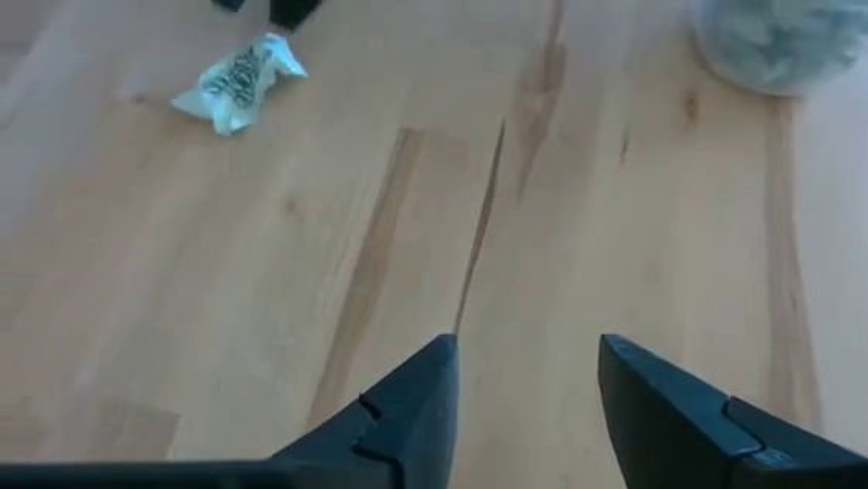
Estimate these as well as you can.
Centering the claw on the translucent cup means moving it 10.9 centimetres right and 7.3 centimetres up.
The z-distance from the camera to the translucent cup is 20.8 centimetres.
